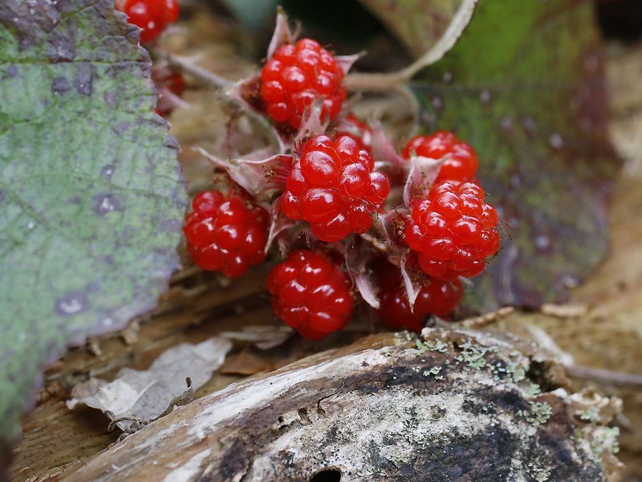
Input: Determine whether the spot at (164, 239) is positioned farther from the camera than the spot at (547, 176). True or false?
Output: false
Input: What's the camera depth reading for the red berry cluster near (344, 209) in mm? Roughly is fine. Spell it out.
Output: one hundred eighteen millimetres
Input: From the camera, how far is the unripe red raspberry near (334, 188) in mm? Roughly is fine. Spell it out.
Output: one hundred sixteen millimetres
Input: Find the distance between the spot at (90, 364) and the camera. Answer in mm. Roughly is fine. Spell it out.
Output: one hundred thirty-two millimetres
Input: Tell me how far into the scene the spot at (459, 79) sits, measured from the camera. Answer in mm. Roughly is fine. Spell it out.
Output: one hundred forty-eight millimetres
Input: What distance is there between the red berry cluster near (344, 209) and the unripe red raspberry near (334, 188) in mm? Roughly is fine. Spell it out.
Output: three millimetres
Input: How far do you reckon the spot at (164, 239) is from the spot at (547, 176) in mm? Roughly is fine. Spell it out.
Output: sixty-eight millimetres
